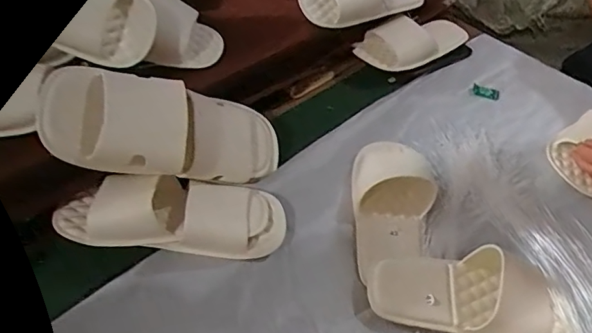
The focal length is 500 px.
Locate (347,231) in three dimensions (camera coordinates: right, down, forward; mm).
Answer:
(63, 81, 619)

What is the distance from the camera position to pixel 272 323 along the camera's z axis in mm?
541

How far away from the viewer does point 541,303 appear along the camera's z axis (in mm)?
533

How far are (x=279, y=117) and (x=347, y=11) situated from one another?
0.196 m

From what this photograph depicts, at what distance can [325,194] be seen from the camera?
674 millimetres

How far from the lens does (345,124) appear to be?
0.732 m

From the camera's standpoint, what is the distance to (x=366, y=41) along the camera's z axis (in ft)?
2.761

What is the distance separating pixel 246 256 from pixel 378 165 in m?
0.217

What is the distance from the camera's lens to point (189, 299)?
55.8 cm

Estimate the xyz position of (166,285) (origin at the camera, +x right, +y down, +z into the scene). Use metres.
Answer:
(-0.148, 0.136, 0.570)

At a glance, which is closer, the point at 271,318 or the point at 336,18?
the point at 271,318

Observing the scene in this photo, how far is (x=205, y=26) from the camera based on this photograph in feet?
2.373

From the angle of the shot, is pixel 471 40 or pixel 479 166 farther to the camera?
pixel 471 40

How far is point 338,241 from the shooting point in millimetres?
609

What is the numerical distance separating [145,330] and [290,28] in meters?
0.506

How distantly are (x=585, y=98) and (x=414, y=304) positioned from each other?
51.2 cm

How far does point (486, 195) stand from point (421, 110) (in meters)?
0.185

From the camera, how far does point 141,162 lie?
0.546 m

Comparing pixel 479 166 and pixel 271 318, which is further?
pixel 479 166

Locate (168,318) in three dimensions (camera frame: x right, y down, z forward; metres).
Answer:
(-0.138, 0.164, 0.539)

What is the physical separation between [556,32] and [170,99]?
1.346 metres

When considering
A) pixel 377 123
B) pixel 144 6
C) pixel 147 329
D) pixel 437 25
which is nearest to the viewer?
pixel 147 329

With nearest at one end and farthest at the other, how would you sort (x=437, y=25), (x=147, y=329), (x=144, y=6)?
(x=147, y=329)
(x=144, y=6)
(x=437, y=25)
